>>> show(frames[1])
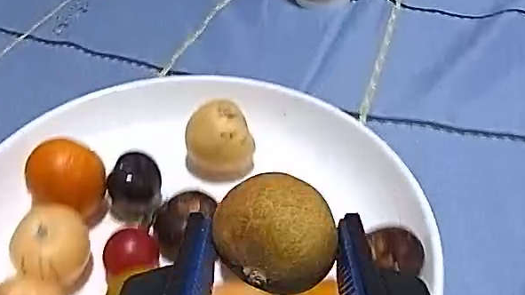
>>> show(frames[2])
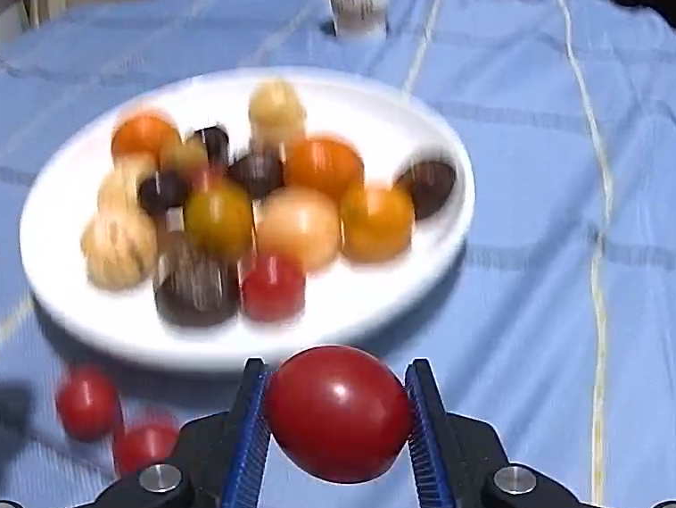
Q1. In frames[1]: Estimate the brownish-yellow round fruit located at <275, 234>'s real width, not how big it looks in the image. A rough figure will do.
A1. 28 millimetres

